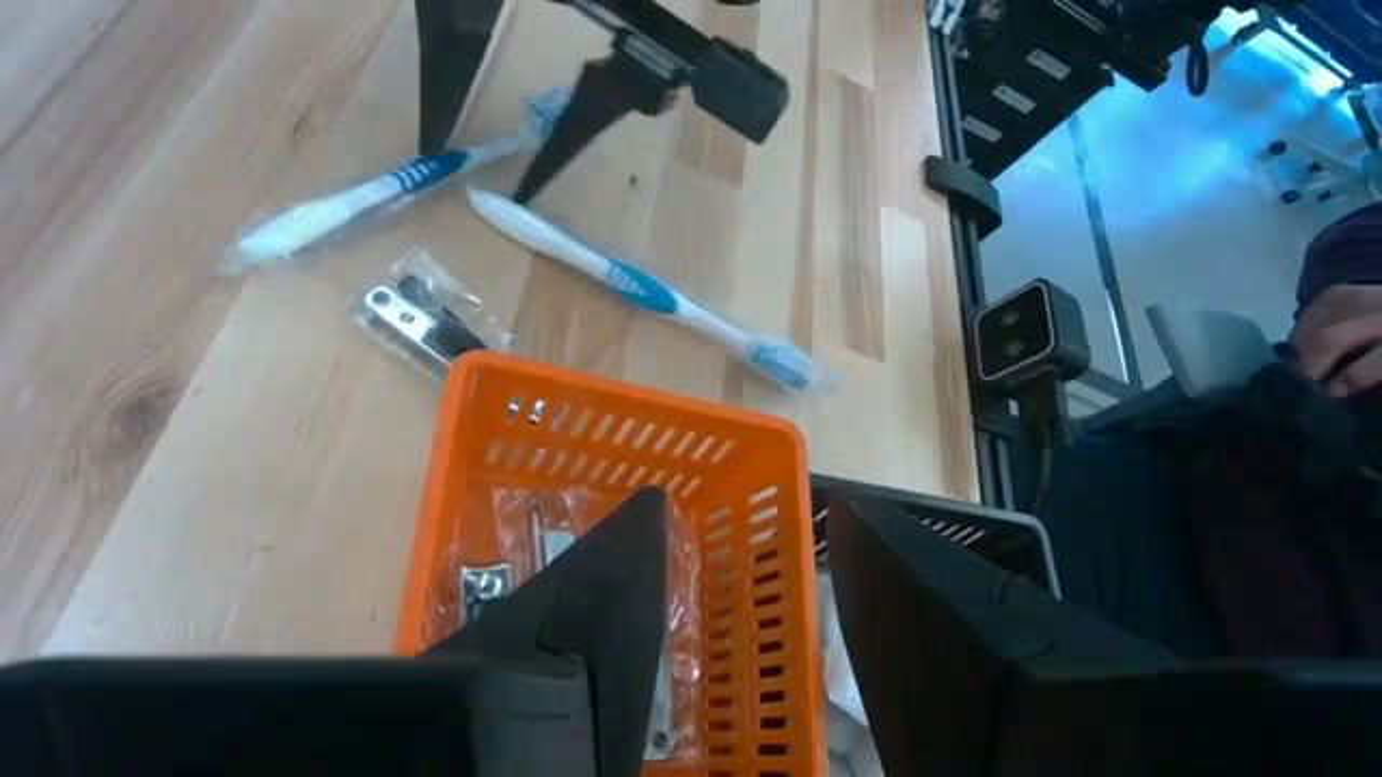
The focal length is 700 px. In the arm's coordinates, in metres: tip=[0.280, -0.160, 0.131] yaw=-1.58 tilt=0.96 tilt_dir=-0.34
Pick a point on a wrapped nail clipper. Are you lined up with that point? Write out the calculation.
Wrapped nail clipper: at (422, 324)
Spot straight below the gripper: (534, 669)
Offset right in the picture: about -0.057 m
Offset up in the picture: about 0.112 m
Picture right, in the arm's axes = (cos(yaw), sin(yaw)) = (cos(-1.58), sin(-1.58)) = (-0.009, -1.000)
Picture up, in the arm's axes = (-sin(yaw), cos(yaw)) = (1.000, -0.009)
Move = offset right * picture right + offset up * picture up = -0.057 * (-0.009, -1.000) + 0.112 * (1.000, -0.009) = (0.113, 0.056) m
Target = tip + move = (0.280, -0.160) + (0.113, 0.056) = (0.393, -0.104) m
Length of the move = sqrt(0.113^2 + 0.056^2) = 0.126 m
Lined up (within 0.02 m)? 0.126 >= 0.02, so no
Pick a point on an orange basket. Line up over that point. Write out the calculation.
Orange basket: at (603, 411)
Spot straight below the gripper: (534, 669)
Offset right in the picture: about 0.000 m
Offset up in the picture: about 0.068 m
Picture right, in the arm's axes = (cos(yaw), sin(yaw)) = (cos(-1.58), sin(-1.58)) = (-0.009, -1.000)
Picture up, in the arm's axes = (-sin(yaw), cos(yaw)) = (1.000, -0.009)
Move = offset right * picture right + offset up * picture up = 0.000 * (-0.009, -1.000) + 0.068 * (1.000, -0.009) = (0.068, -0.001) m
Target = tip + move = (0.280, -0.160) + (0.068, -0.001) = (0.348, -0.161) m
Length of the move = sqrt(0.068^2 + (-0.001)^2) = 0.068 m
Lined up before the move (within 0.02 m)? 0.068 >= 0.02, so no
